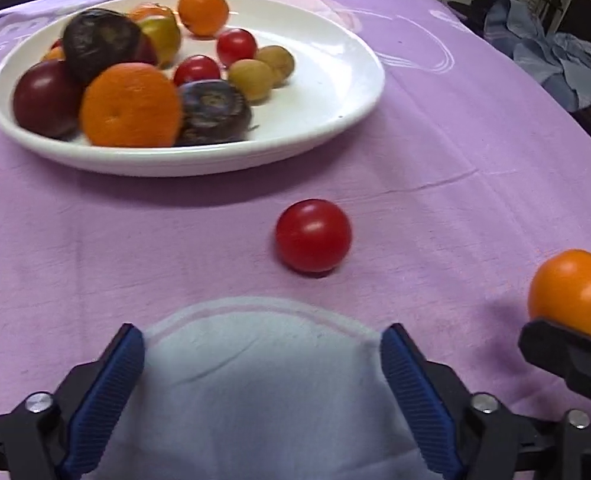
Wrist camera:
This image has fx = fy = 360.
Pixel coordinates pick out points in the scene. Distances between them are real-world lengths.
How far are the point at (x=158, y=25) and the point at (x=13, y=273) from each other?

roughly 0.176 m

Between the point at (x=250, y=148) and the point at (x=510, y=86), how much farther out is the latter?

roughly 0.195 m

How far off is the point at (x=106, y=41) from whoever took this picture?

roughly 0.136 m

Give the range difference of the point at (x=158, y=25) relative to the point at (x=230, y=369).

roughly 0.077 m

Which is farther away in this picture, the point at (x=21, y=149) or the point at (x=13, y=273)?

the point at (x=21, y=149)

